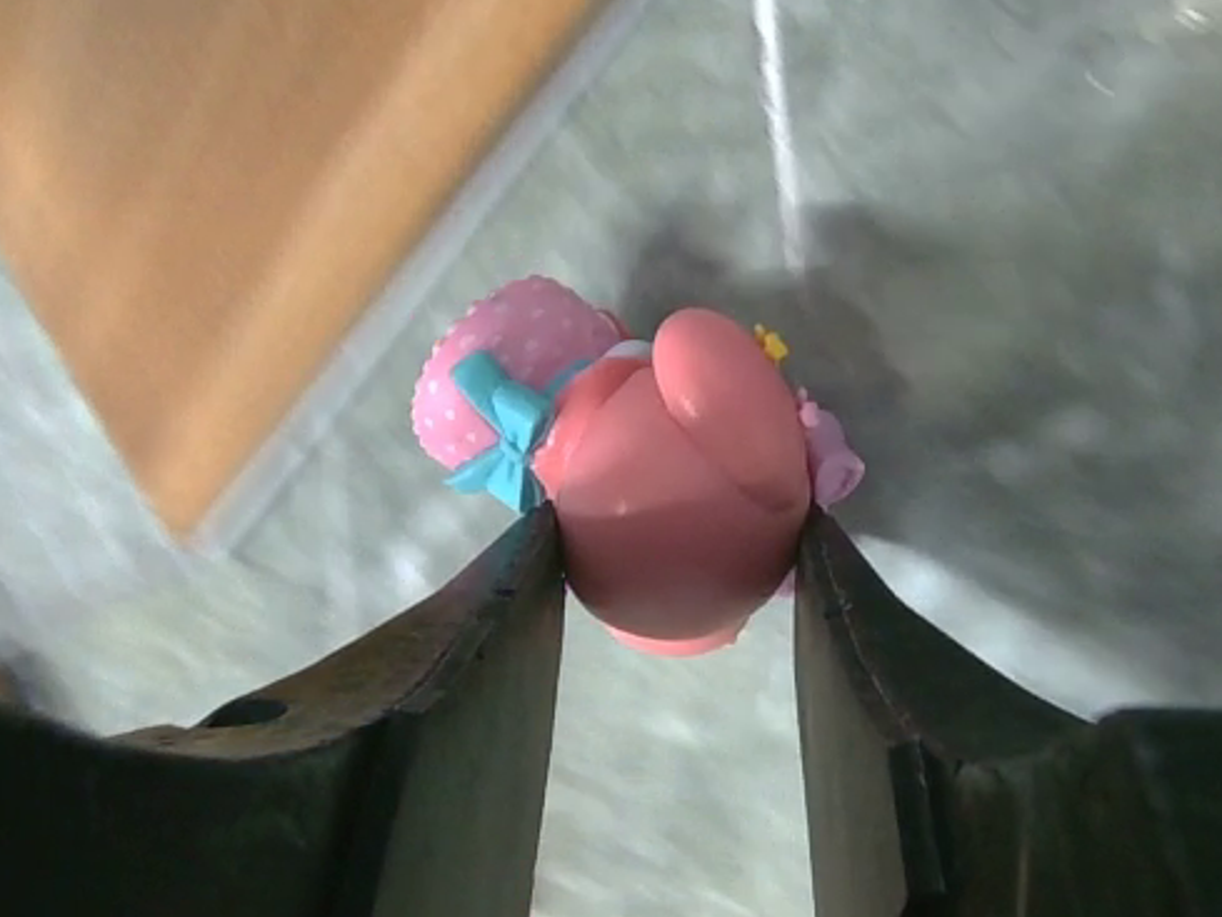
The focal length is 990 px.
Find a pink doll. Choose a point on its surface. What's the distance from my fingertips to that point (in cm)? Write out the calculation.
Where the fingertips would meet: at (677, 536), depth ~ 14.9 cm
Pink doll: at (675, 451), depth ~ 12.8 cm
Forward = object depth - fingertip depth = 12.8 - 14.9 = -2.1 cm
Right of the fingertips ~ 0.1 cm
Down from the fingertips ~ -1.4 cm
Distance = sqrt(forward**2 + right**2 + down**2) = sqrt((-2.1)**2 + 0.1**2 + (-1.4)**2) = 2.5 cm
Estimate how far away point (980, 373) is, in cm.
13.8
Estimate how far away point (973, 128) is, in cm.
12.8
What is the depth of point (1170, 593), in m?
0.133
